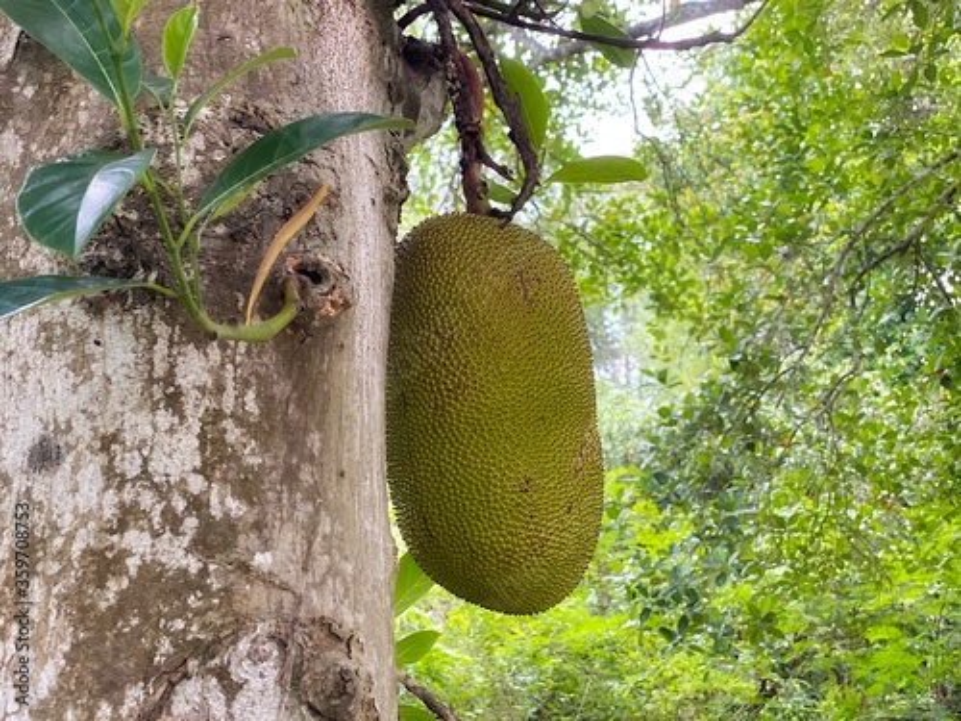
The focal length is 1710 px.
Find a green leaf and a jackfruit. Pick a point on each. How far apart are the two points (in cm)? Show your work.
Green leaf: at (289, 150), depth ≈ 110.5 cm
Jackfruit: at (491, 414), depth ≈ 168.9 cm
Offset in the image plane ≈ 23.2 cm
Depth offset = 168.9 - 110.5 = 58.4 cm
Distance = sqrt(offset in the image plane^2 + depth offset^2) = sqrt(23.2^2 + 58.4^2) = 62.8 cm
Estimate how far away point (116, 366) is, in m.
1.090
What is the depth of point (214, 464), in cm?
107.7
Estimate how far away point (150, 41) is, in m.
1.222
